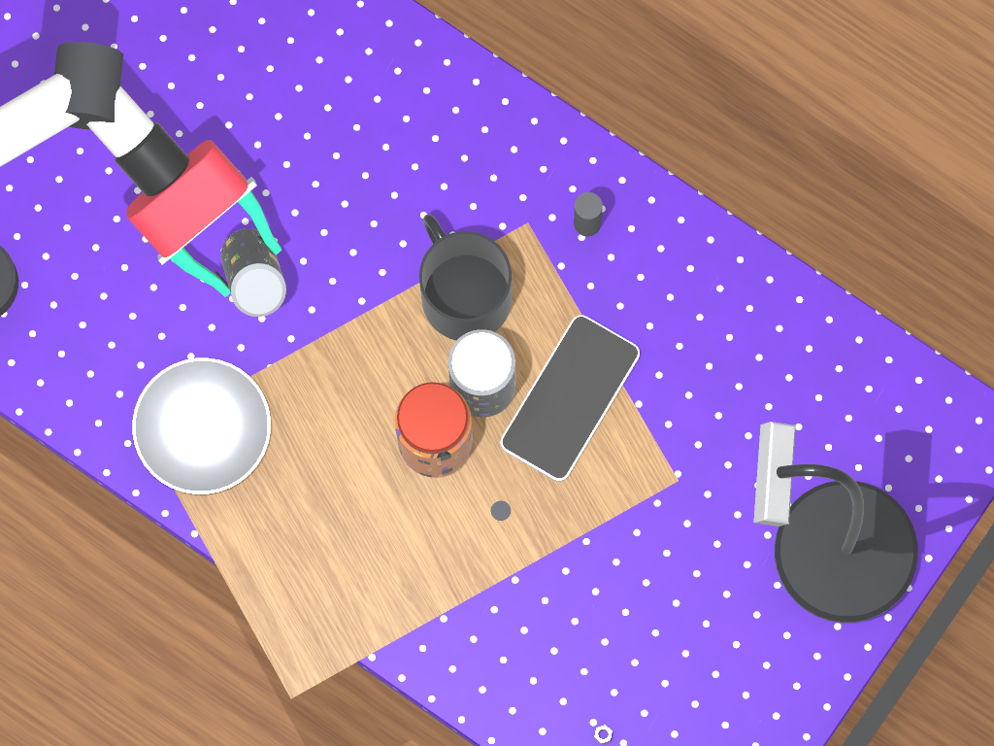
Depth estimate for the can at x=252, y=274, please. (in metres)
approx. 3.96 m

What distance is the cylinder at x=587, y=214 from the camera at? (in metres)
approx. 4.14 m

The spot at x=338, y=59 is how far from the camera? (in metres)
approx. 4.25 m

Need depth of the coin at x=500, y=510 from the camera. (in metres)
approx. 4.16 m

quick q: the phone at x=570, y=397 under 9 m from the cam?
yes

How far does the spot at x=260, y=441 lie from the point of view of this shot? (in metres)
approx. 4.15 m

